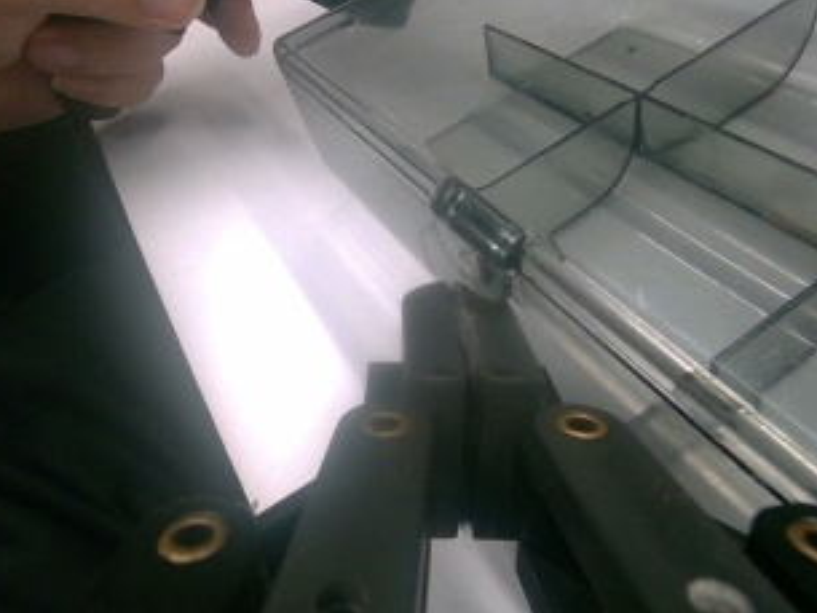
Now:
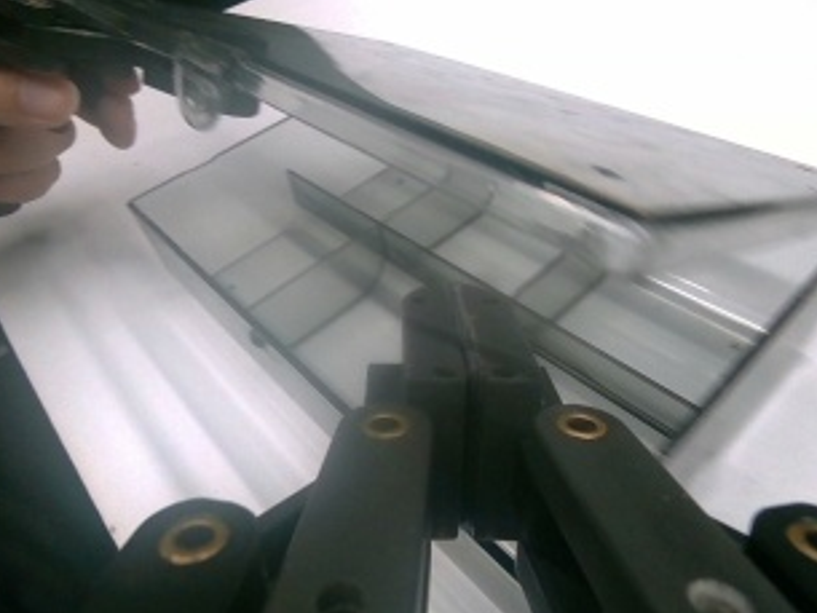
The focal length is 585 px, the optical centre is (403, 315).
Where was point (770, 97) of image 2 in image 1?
out of view
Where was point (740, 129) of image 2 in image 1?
out of view
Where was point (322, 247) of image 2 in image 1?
[532, 137]
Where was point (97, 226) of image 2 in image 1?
[237, 107]
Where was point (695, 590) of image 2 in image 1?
on the gripper
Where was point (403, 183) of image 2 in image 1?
[644, 50]
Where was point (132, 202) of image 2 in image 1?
[277, 78]
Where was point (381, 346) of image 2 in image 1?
[640, 285]
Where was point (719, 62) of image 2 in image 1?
out of view
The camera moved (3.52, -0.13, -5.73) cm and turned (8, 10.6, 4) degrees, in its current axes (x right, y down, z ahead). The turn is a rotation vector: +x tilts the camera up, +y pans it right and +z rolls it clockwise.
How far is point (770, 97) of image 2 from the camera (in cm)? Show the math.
Same point in image 1: out of view, so can't triangulate
Depth ≈ 26.2 cm
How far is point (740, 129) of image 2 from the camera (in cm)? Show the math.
Same point in image 1: out of view, so can't triangulate
Depth ≈ 24.8 cm
